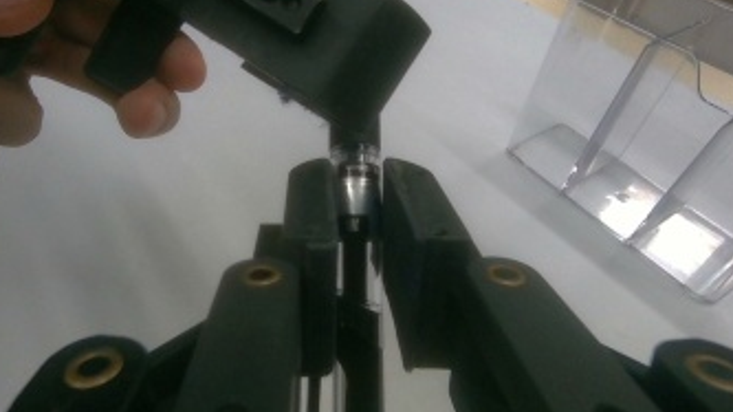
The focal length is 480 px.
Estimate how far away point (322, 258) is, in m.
0.07
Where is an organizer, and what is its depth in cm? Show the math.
Position in the image: (646, 133)
Opposite edges: (625, 242), (725, 5)
Span in the image = sqrt((725 - 625)^2 + (242 - 5)^2) = 257 px
True span ≈ 12.2 cm
Distance = focal length * true span / span in the image = 480 * 12.2 / 257 = 22.8 cm
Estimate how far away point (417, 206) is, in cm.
7.8
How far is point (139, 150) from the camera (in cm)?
27.9
